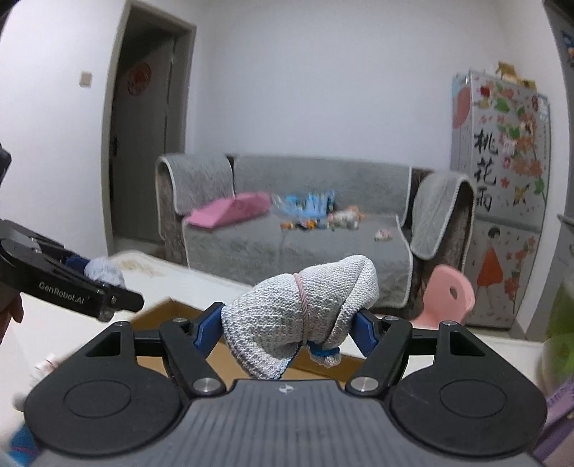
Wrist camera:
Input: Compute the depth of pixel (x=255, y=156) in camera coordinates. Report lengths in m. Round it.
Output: 1.73 m
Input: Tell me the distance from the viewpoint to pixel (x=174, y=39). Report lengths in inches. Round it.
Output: 64 in
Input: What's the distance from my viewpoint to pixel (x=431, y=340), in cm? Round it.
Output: 8 cm
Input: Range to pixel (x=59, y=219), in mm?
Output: 1110 mm
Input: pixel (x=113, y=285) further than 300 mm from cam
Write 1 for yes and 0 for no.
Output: 0
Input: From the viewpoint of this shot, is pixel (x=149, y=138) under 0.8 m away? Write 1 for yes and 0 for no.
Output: 0
